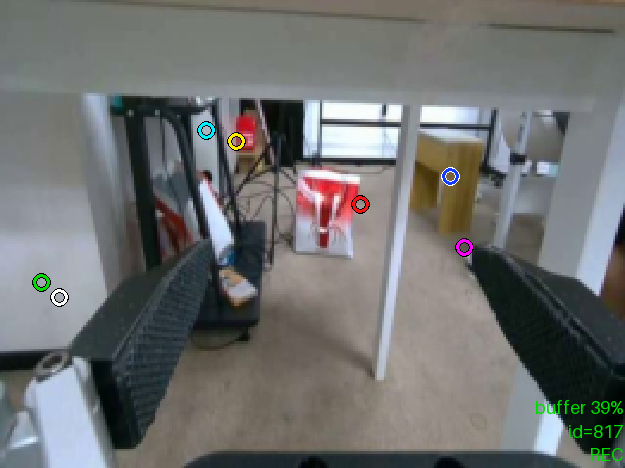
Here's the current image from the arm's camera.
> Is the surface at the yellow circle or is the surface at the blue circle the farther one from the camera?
surface at the yellow circle
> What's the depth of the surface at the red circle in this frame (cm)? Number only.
213
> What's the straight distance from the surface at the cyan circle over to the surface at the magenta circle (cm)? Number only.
152
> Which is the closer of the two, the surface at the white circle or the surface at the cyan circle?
surface at the white circle
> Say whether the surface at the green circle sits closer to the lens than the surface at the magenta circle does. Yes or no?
Yes.
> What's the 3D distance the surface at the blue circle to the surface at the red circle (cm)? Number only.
60
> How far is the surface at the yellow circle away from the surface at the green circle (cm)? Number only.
172
